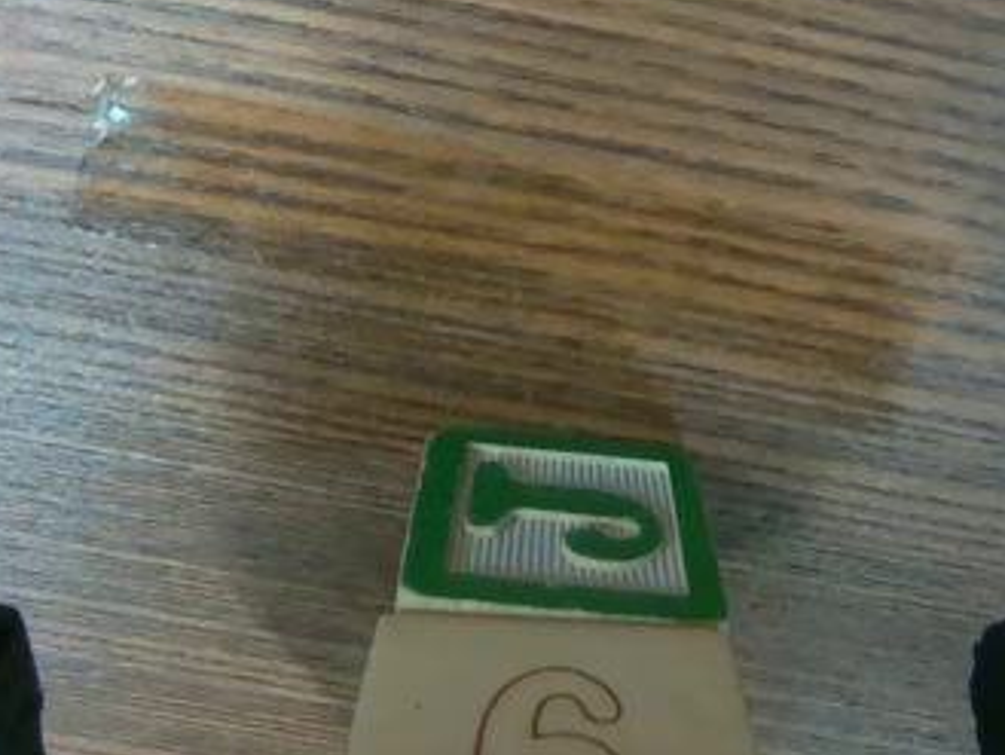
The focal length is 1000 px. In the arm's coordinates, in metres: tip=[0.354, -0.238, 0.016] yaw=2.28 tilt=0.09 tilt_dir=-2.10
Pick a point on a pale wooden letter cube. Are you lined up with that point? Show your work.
Pale wooden letter cube: pixel (554, 735)
Where the gripper would land: (523, 516)
Error right in the image: about 0.004 m
Error up in the image: about 0.011 m (measured parallel to the ground, though from here the point appears below the landing spot)
Image right, in the arm's axes = (cos(yaw), sin(yaw)) = (cos(2.28), sin(2.28)) = (-0.651, 0.759)
Image up, in the arm's axes = (-sin(yaw), cos(yaw)) = (-0.759, -0.651)
Move = error right * image right + error up * image up = 0.004 * (-0.651, 0.759) + 0.011 * (-0.759, -0.651) = (-0.011, -0.004) m
New position = tip + move = (0.354, -0.238) + (-0.011, -0.004) = (0.343, -0.242) m
Length of the move = sqrt((-0.011)^2 + (-0.004)^2) = 0.012 m
Lined up (within 0.02 m)? 0.012 < 0.02, so yes
